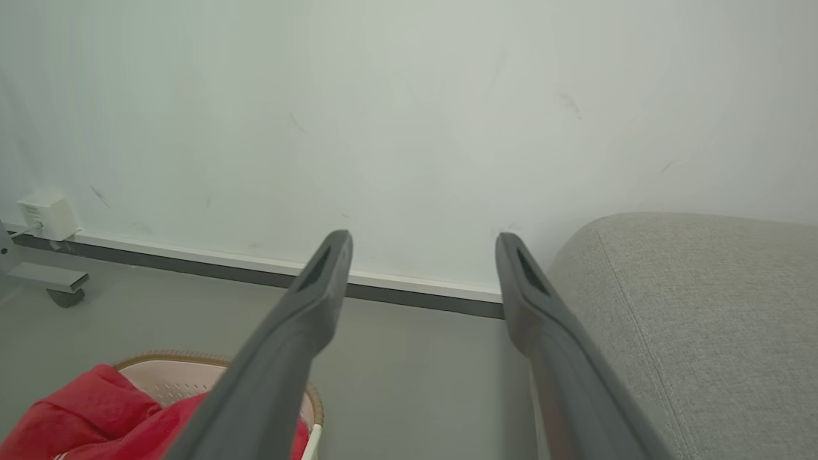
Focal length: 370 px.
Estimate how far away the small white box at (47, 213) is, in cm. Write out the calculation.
Physical span ≈ 10.4 cm
Edges: (39, 194), (58, 239)
Span in pixels = √((58 - 39)² + (239 - 194)²) = 49 px
Distance = focal length · physical span / span in pixels = 370 · 10.4 / 49 = 78.5 cm
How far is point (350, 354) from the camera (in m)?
0.65
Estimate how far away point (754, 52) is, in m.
0.45
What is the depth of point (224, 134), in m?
0.63
